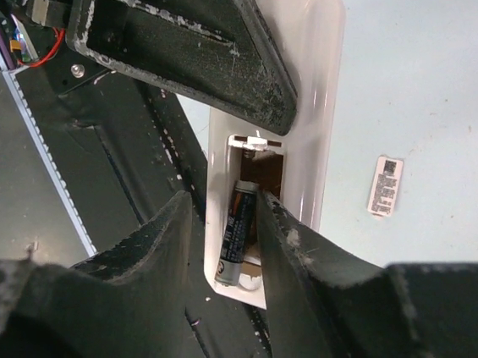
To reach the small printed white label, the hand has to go right.
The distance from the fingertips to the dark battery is 0.9 centimetres.
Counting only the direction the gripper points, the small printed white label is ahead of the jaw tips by 13.1 centimetres.
